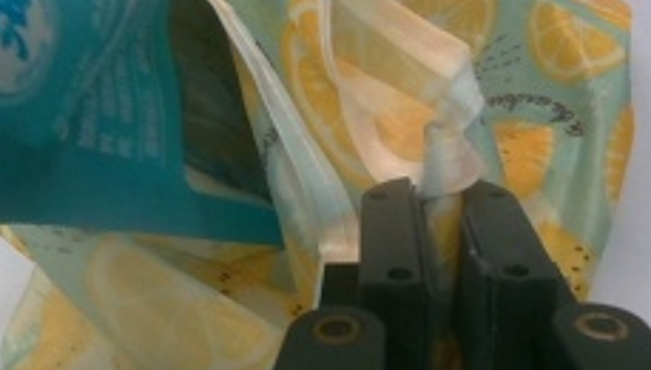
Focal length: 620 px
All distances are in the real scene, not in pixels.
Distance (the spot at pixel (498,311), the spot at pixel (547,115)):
9.5 cm
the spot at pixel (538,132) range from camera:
15.7 cm
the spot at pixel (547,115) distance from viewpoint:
15.8 cm
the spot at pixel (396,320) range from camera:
8.0 cm
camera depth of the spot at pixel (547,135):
15.7 cm
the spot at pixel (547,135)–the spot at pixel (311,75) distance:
6.6 cm
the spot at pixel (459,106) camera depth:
14.2 cm
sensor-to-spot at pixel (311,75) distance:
13.4 cm
